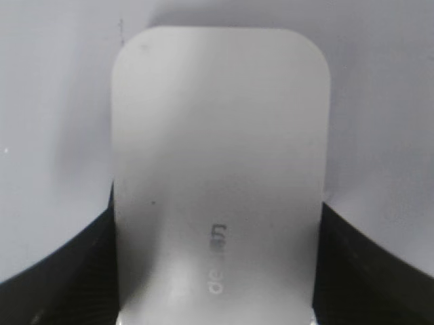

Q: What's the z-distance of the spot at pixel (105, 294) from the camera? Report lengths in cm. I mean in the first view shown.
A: Around 8.9 cm.
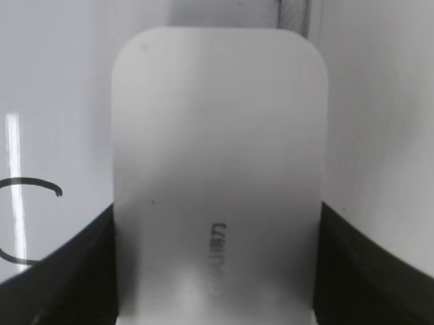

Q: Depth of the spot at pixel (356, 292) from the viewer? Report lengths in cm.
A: The camera is 7.7 cm from the spot at pixel (356, 292).
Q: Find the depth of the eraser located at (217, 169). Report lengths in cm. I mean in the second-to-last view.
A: 9.8 cm.
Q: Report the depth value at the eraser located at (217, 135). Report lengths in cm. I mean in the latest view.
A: Maybe 9.5 cm.
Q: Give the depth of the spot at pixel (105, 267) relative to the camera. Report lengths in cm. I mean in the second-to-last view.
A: 8.8 cm or so.
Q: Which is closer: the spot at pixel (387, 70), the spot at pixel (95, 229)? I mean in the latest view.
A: Should be the spot at pixel (95, 229).
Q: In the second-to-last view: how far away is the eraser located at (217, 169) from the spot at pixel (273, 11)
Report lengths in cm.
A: My estimate is 5.5 cm.
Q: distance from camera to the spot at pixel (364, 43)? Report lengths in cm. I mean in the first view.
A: About 11.0 cm.
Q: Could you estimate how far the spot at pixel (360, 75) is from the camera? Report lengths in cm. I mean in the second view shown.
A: Roughly 15.3 cm from the viewpoint.
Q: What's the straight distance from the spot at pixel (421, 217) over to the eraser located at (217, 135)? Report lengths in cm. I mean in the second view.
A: Looks like 12.6 cm.
